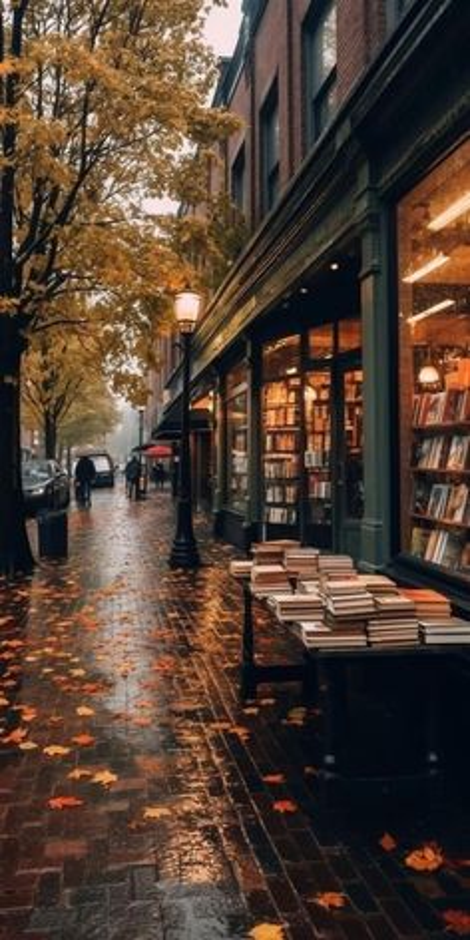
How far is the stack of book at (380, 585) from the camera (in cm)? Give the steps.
Opposite edges: (358, 582), (395, 582)
Physical size ≈ 21.8 cm
Size in the image = 395 - 358 = 37 px
Focal length ≈ 810 px
Depth = focal length × physical size / size in the image = 810 × 21.8 / 37 = 477.2 cm
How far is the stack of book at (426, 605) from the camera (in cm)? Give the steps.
Opposite edges: (400, 589), (452, 614)
Physical size ≈ 32.8 cm
Size in the image = √((452 - 400)² + (614 - 589)²) = 58 px
Depth = focal length × physical size / size in the image = 810 × 32.8 / 58 = 458.1 cm
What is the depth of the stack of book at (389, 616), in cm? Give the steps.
Opposite edges: (393, 593), (393, 646)
Physical size ≈ 29.0 cm
Size in the image = 646 - 593 = 53 px
Depth = focal length × physical size / size in the image = 810 × 29.0 / 53 = 443.2 cm
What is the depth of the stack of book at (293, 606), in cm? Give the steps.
Opposite edges: (272, 610), (322, 604)
Physical size ≈ 30.6 cm
Size in the image = √((322 - 272)² + (610 - 604)²) = 50 px
Depth = focal length × physical size / size in the image = 810 × 30.6 / 50 = 495.7 cm
